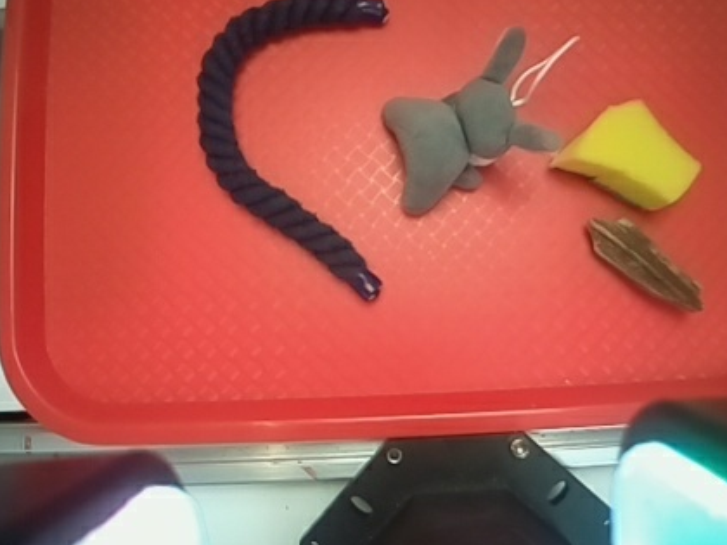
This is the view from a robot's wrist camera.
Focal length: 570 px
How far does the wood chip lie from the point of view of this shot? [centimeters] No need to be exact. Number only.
28
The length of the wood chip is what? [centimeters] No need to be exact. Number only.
7
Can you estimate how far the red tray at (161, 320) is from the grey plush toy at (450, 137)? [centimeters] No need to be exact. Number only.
17
